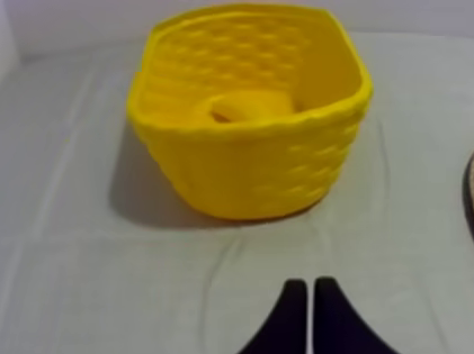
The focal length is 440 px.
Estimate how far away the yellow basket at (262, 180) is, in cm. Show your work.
True size: about 18.2 cm
Edge pixels: (127, 111), (366, 111)
Size in the image = 366 - 127 = 239 px
Depth = focal length * true size / size in the image = 440 * 18.2 / 239 = 33.5 cm
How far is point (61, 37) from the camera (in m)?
0.623
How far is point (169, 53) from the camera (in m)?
0.434
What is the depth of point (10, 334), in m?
0.290
